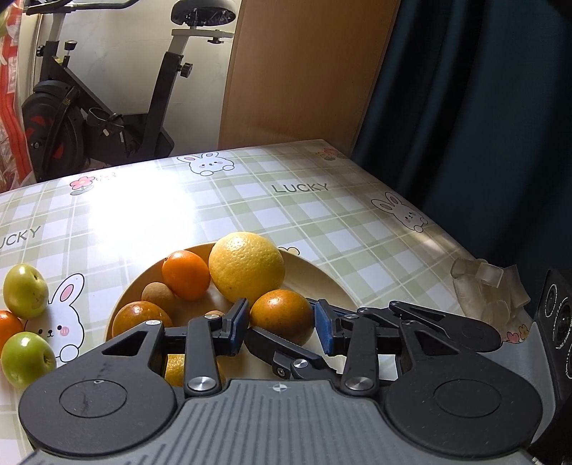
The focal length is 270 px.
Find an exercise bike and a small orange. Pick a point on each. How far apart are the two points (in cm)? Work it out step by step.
Exercise bike: pixel (70, 128), depth ≈ 73.1 cm
Small orange: pixel (185, 272), depth ≈ 19.1 cm
Gap in the image plane ≈ 87.8 cm
Depth gap = 73.1 − 19.1 = 54.0 cm
Total distance = √(gap in the image plane² + depth gap²) = √(87.8² + 54.0²) = 103.1 cm
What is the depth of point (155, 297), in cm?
17.4
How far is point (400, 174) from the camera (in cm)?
51.7
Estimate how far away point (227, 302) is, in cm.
21.4
